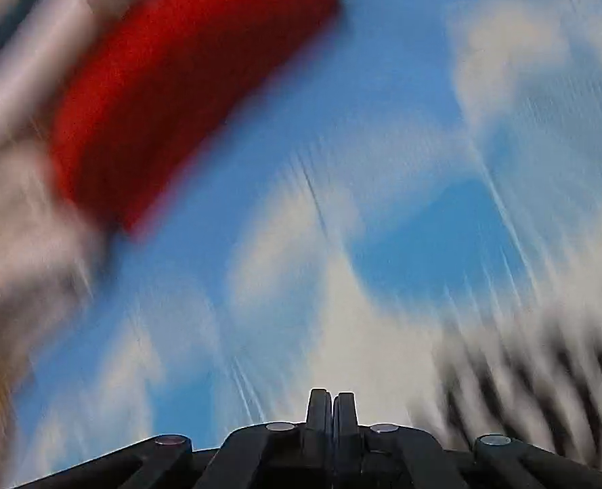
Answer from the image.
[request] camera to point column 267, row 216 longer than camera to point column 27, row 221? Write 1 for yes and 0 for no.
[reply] 0
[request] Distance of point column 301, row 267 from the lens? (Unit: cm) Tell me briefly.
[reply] Point column 301, row 267 sits about 44.7 cm away.
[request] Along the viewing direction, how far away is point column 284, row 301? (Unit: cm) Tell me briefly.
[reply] Its depth is about 43.8 cm.
